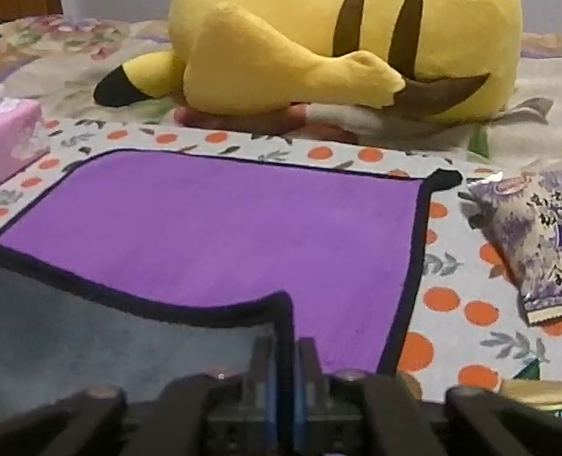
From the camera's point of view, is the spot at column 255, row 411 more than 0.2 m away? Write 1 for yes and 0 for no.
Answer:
0
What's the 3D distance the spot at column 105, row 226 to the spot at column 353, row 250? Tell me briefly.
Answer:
Estimated: 0.174 m.
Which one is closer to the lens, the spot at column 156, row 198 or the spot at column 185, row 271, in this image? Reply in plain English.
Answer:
The spot at column 185, row 271, by the look of it.
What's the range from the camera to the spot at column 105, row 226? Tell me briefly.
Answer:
About 0.370 m.
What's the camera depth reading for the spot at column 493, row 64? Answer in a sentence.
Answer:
It's 0.471 m away.
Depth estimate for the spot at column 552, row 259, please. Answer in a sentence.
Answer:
The depth is 0.285 m.
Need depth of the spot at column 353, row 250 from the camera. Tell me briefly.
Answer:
About 0.336 m from the camera.
